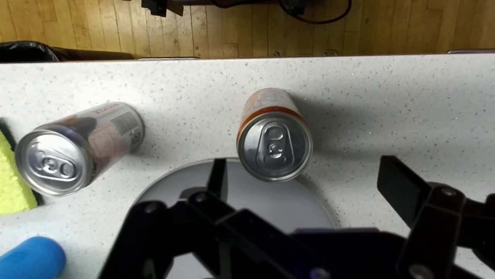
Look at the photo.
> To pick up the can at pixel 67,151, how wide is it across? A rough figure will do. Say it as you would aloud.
six centimetres
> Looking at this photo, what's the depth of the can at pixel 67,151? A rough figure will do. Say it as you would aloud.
twenty-one centimetres
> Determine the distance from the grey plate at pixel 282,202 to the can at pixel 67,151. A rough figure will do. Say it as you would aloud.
twenty-two centimetres
